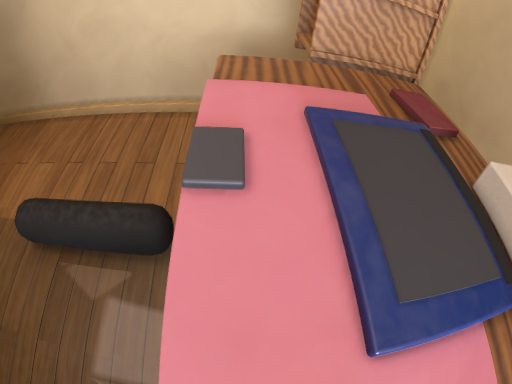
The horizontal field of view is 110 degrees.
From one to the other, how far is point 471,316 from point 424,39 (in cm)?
104.2

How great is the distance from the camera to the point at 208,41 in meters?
1.568

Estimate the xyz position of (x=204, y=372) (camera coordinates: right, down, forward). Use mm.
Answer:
(-55, 193, 237)

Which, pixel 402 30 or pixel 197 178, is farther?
pixel 402 30

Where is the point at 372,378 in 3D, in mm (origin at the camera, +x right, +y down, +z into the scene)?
(137, 219, 238)

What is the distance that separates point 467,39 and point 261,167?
1.859 meters

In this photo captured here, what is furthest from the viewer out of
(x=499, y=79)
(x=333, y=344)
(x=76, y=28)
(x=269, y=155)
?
(x=76, y=28)

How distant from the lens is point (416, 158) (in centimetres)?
49.4

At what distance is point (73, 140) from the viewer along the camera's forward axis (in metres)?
1.606

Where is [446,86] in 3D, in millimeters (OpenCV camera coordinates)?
(1378, -763, 1478)

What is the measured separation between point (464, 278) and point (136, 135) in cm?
186.4

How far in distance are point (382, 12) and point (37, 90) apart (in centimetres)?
250.3

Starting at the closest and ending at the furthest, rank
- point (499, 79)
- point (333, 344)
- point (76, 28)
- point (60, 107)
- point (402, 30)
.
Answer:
point (333, 344), point (402, 30), point (499, 79), point (76, 28), point (60, 107)

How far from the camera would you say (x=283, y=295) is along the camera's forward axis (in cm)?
30.8

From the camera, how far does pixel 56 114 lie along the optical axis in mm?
1761

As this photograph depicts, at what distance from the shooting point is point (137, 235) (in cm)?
96.9

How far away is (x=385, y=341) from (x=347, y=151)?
33.7cm

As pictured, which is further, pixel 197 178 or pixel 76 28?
pixel 76 28

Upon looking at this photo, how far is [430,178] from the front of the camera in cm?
45.5

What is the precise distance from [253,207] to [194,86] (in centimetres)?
169.3

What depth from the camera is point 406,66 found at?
3.000 ft

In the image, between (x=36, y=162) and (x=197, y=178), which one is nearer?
(x=197, y=178)

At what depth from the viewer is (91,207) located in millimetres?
992
